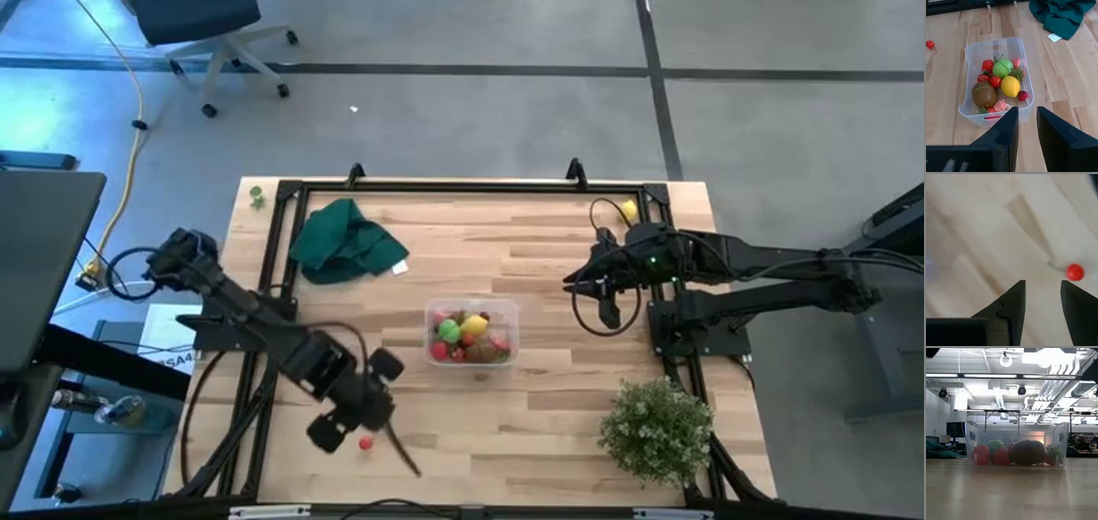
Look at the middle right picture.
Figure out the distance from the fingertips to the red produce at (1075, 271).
12.7 cm in a straight line.

